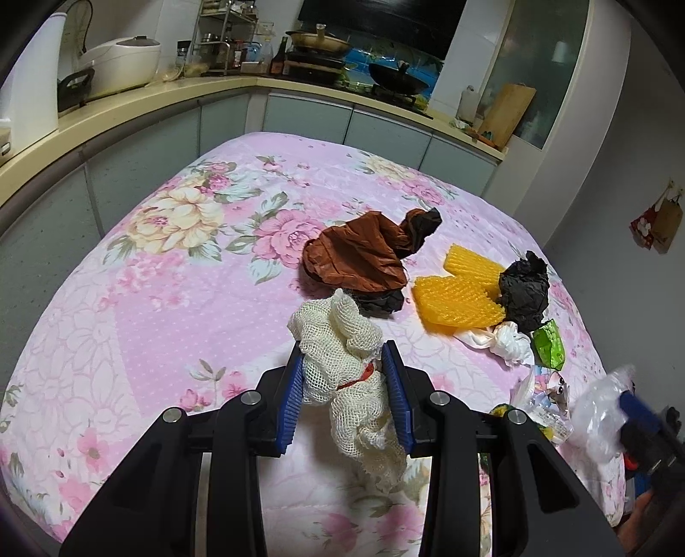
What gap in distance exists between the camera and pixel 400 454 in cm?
8.6

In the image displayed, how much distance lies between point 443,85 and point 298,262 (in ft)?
5.525

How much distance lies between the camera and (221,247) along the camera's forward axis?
21.1cm

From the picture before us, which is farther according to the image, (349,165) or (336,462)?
(349,165)

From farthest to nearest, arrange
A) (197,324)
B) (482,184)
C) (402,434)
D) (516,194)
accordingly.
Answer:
1. (482,184)
2. (516,194)
3. (197,324)
4. (402,434)

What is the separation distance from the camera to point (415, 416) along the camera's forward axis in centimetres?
7.1

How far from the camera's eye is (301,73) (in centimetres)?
100.0

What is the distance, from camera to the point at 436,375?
0.584 ft

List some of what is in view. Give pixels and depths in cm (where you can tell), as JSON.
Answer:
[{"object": "cream mesh net", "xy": [343, 369]}, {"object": "brown bag", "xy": [360, 257], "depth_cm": 18.8}]

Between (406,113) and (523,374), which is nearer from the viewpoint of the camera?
(523,374)

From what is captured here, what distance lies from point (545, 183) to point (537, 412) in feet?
3.591

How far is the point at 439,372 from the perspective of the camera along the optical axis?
180mm

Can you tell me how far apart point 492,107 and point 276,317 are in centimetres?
155.0

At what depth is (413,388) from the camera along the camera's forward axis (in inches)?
3.28

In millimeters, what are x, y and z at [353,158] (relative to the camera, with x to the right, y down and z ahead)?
(20, -220, 424)

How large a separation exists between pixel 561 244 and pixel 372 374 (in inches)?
107.52

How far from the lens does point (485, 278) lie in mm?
256

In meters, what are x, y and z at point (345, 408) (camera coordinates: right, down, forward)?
(0.001, 0.047, 0.093)
